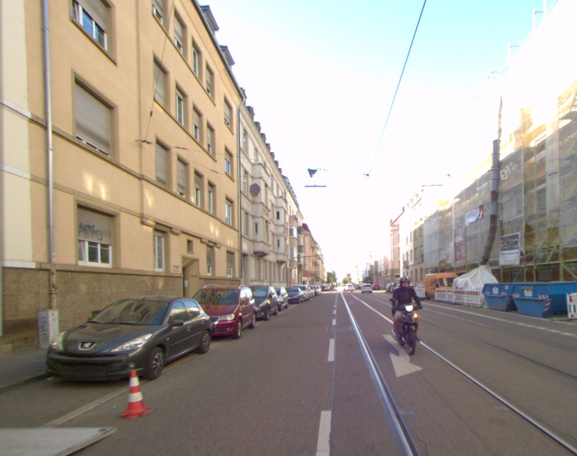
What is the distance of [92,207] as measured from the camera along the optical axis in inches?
478

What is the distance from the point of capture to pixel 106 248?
1283cm

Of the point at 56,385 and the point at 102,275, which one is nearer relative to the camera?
the point at 56,385

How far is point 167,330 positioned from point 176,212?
1060 cm

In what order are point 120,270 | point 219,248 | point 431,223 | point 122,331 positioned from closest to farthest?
point 122,331
point 120,270
point 219,248
point 431,223

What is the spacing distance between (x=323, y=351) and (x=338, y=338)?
6.44 feet

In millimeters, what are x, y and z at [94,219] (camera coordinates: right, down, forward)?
(-5673, -131, 12473)

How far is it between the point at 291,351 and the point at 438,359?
3.73 meters

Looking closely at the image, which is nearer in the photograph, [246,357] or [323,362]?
[323,362]

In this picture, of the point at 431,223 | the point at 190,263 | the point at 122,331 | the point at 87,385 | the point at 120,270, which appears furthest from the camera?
the point at 431,223

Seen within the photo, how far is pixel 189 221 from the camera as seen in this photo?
18.7 m

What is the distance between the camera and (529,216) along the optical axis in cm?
1996

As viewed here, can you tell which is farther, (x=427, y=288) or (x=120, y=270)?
(x=427, y=288)

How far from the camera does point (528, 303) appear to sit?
15.0 metres

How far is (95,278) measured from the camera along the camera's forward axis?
11812 mm

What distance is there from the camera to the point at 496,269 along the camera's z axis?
80.8ft

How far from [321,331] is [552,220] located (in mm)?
16650

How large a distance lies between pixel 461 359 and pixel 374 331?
500 cm

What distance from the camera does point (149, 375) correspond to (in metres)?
6.55

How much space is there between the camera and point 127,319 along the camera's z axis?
7435mm

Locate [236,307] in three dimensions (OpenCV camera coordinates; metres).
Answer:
(-1.54, 2.55, 11.83)

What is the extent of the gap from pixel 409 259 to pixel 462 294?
42371 millimetres

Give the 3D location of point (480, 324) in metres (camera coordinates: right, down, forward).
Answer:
(7.25, 3.57, 12.48)
